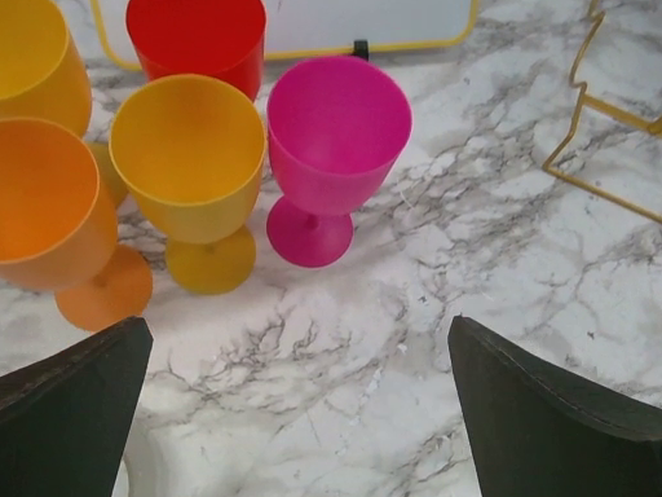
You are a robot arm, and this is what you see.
The distance of the spot at pixel column 391, row 256 from the worktop at column 422, row 337 is about 0.07 metres.
The real-world distance between the spot at pixel column 600, row 4 and the spot at pixel column 339, row 365 is approximately 0.53 metres.
The estimated depth of the worktop at column 422, row 337 from the camera is 0.42 metres.
The real-world distance between the spot at pixel column 226, row 351 and the spot at pixel column 375, row 373 is approximately 0.12 metres.
